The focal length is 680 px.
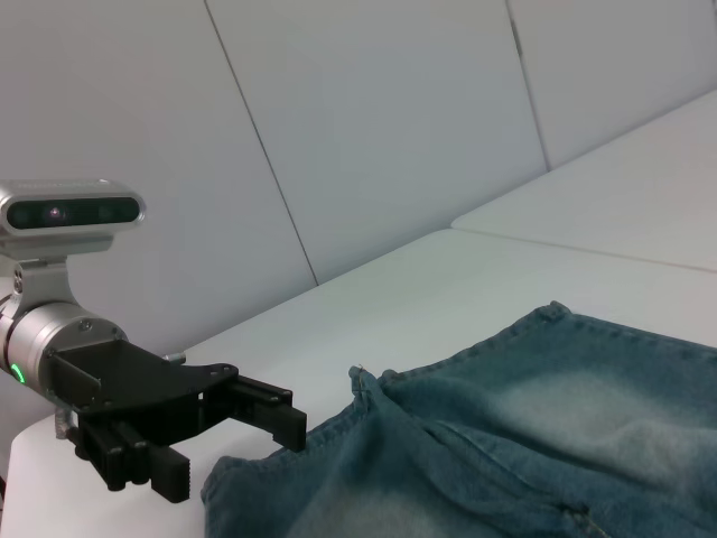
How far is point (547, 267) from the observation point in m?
0.683

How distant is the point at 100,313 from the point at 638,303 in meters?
0.588

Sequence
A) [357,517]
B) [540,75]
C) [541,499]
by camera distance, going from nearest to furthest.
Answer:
[541,499], [357,517], [540,75]

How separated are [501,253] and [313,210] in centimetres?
26.0

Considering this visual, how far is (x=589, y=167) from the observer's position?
0.958 metres

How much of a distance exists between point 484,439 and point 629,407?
95 mm

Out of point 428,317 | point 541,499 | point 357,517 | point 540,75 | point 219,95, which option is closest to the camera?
point 541,499

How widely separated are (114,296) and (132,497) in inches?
12.82

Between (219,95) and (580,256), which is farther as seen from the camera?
(219,95)

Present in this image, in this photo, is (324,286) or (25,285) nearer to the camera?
(25,285)

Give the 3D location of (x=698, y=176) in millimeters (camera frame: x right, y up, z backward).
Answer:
(377, 106, -776)

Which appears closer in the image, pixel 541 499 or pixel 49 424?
pixel 541 499

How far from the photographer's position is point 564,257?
0.692 meters

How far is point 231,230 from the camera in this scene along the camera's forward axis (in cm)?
84.8

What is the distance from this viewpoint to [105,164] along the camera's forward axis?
30.58 inches

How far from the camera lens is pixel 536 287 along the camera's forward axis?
0.646 meters

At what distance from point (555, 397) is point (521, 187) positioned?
1.866 ft

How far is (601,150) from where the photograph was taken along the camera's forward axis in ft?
3.336

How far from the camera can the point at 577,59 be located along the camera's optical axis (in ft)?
3.245

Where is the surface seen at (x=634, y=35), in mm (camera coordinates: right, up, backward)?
(401, 350, -1019)

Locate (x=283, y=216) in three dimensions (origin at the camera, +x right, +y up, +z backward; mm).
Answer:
(-104, 69, -872)

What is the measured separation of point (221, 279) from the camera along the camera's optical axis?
33.62 inches

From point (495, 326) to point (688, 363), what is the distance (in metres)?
0.181
